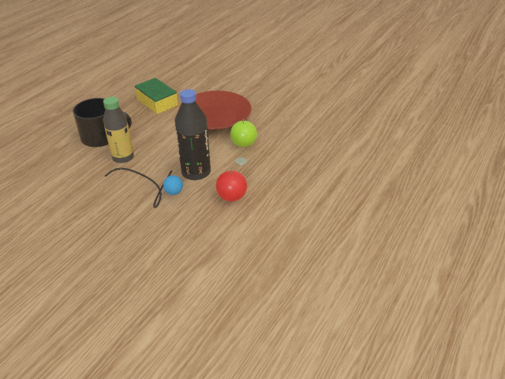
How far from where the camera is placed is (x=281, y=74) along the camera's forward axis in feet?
4.66

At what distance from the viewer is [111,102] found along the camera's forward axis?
3.416 feet

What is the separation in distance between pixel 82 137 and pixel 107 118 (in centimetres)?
14.4

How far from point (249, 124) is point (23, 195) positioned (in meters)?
0.50

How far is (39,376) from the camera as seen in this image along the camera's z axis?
0.74 m

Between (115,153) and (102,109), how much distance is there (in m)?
0.16

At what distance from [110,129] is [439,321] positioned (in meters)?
0.72

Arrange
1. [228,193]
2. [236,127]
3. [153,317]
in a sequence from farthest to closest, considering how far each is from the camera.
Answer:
[236,127]
[228,193]
[153,317]

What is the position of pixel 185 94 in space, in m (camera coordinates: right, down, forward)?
(-0.128, -0.181, 0.972)

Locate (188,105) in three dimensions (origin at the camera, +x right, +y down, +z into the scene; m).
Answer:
(-0.123, -0.161, 0.977)

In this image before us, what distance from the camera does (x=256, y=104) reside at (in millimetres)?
1302

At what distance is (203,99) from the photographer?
4.253 feet

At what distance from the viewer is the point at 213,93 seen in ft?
4.28

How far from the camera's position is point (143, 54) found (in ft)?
5.02

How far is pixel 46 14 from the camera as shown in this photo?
1773mm

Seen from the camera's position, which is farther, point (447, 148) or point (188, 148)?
point (447, 148)

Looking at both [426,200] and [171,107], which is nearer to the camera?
[426,200]
